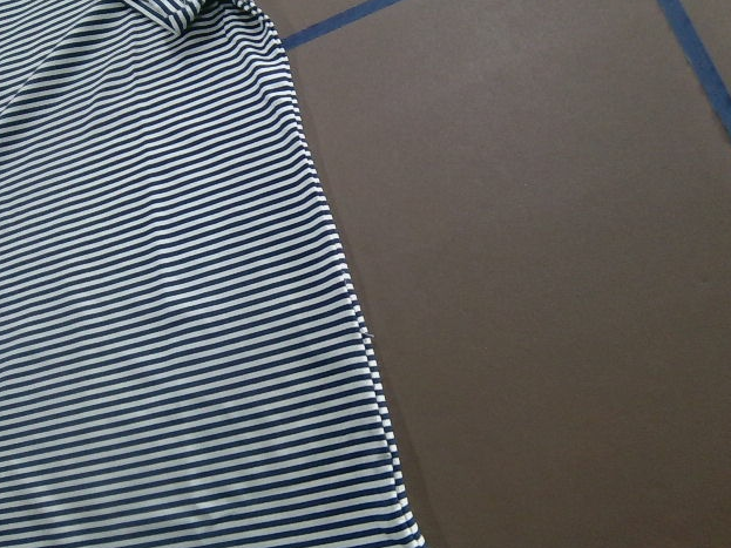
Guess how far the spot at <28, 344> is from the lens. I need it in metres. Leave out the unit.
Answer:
0.347
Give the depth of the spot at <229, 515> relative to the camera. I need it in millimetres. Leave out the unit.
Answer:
291
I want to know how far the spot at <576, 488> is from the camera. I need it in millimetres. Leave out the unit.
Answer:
255
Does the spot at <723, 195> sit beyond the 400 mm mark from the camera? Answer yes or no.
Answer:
no
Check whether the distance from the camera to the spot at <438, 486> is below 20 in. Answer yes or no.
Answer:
yes
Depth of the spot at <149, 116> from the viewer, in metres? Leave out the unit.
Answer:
0.360
